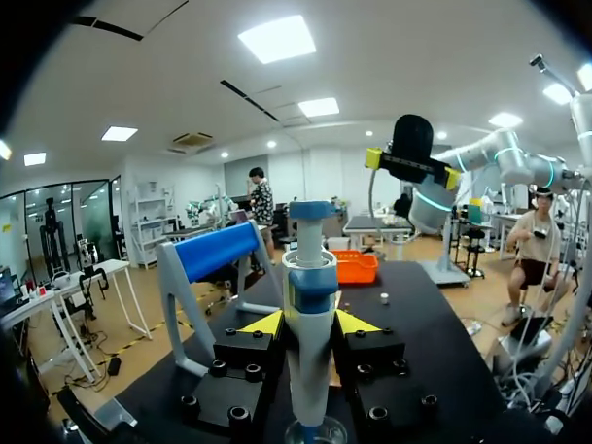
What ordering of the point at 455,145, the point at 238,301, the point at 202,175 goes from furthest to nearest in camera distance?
the point at 202,175
the point at 455,145
the point at 238,301

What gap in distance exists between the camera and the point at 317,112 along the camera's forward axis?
325.7 cm

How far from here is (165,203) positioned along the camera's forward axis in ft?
14.557

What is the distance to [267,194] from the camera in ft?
10.763

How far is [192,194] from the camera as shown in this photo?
538.3cm

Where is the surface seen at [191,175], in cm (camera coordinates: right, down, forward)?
(-303.5, -139.2, 538.0)

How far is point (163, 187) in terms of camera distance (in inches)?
173.28

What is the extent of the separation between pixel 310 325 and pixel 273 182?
20.291 ft

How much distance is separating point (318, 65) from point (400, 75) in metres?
1.057

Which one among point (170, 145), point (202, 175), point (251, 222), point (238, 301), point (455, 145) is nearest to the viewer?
point (251, 222)

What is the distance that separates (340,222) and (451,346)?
395.3cm

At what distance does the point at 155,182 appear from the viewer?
3858 mm

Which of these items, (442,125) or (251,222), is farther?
(442,125)

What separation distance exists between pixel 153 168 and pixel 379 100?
5.030 metres

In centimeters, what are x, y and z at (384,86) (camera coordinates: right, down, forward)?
(121.2, -195.4, 227.7)

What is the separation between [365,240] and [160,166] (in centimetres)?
528.5

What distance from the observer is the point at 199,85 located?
1.944 m

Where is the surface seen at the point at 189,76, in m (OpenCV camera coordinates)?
(-1.228, -1.670, 1.667)

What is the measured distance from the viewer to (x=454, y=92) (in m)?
1.910

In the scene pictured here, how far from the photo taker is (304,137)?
14.956 ft

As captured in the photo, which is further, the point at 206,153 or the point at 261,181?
the point at 206,153

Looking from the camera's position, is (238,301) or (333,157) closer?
(238,301)

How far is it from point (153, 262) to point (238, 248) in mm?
4709
